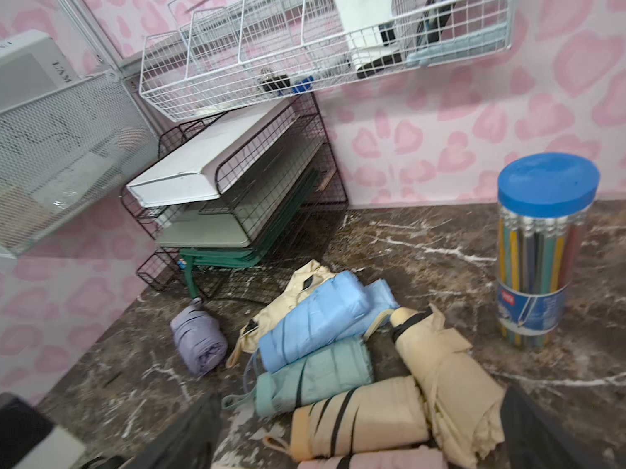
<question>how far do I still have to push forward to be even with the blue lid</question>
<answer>6.3 in.</answer>
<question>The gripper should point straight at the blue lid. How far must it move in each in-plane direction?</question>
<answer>Right 6.0 in; up 1.3 in.</answer>
